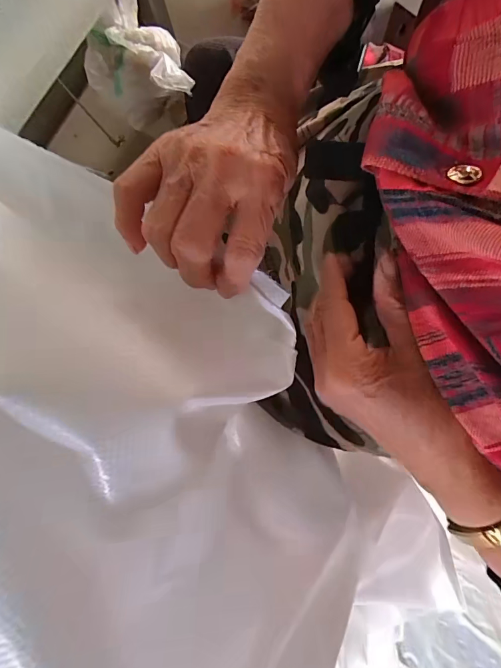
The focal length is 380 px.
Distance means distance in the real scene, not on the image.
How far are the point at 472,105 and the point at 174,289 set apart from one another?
0.19 meters

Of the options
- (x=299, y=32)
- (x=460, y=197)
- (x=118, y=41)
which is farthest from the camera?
(x=118, y=41)

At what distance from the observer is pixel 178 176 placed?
7.08 inches

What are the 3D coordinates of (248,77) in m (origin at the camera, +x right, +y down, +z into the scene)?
(-0.002, -0.158, 0.204)

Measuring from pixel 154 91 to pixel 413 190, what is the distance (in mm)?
420

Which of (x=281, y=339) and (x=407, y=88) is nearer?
(x=407, y=88)

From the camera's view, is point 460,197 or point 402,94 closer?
point 460,197

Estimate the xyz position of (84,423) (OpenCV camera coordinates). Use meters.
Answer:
(-0.064, 0.031, 0.162)

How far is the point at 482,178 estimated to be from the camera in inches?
5.90

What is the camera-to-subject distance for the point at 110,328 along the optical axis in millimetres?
181

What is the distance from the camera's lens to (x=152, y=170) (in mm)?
186

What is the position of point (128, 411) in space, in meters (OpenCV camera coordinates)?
(-0.050, 0.028, 0.170)

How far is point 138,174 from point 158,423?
12.0 cm

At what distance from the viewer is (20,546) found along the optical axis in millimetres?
177

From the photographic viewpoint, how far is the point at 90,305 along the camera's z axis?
0.597 feet

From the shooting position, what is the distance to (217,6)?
0.87 m

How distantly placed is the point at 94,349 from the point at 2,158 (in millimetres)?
143

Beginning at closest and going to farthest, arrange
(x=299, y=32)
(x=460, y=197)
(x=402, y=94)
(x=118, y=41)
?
(x=460, y=197), (x=402, y=94), (x=299, y=32), (x=118, y=41)

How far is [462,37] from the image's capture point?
0.529 ft

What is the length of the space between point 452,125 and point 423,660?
3.406 feet

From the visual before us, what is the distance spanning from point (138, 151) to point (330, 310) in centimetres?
76.6

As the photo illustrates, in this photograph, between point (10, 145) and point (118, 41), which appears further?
point (118, 41)

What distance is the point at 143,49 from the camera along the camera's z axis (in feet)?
1.28
